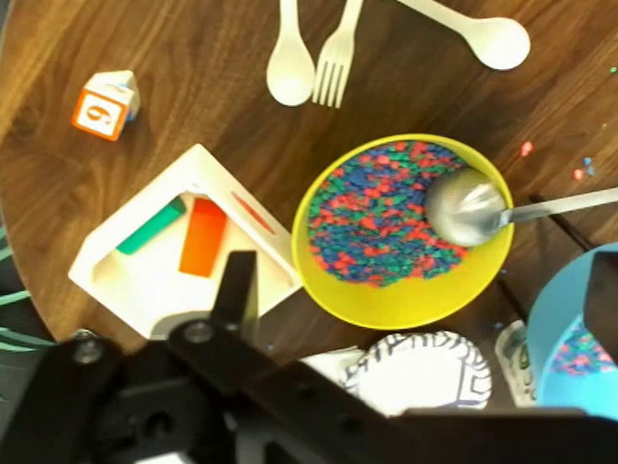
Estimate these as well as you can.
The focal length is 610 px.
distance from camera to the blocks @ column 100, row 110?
Approximately 41.6 centimeters.
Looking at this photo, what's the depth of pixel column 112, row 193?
Approximately 50.9 centimeters.
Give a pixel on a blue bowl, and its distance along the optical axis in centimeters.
column 564, row 302, 41.7 centimeters
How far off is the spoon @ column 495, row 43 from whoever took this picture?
Approximately 47.2 centimeters.
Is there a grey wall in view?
No.
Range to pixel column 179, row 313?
Approximately 55.8 centimeters.
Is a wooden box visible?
Yes.
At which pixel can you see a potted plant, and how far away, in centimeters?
No potted plant in view.
